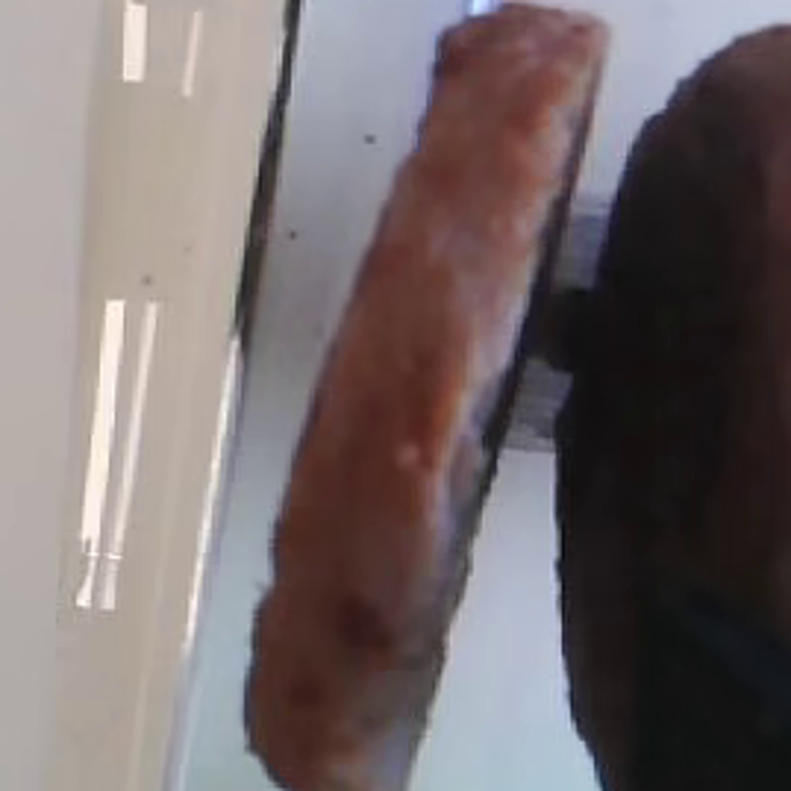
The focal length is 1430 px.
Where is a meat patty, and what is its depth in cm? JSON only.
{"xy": [404, 433], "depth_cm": 11.6}
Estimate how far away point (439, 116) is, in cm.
12.7
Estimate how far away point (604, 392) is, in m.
0.183
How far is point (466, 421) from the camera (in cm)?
11.6
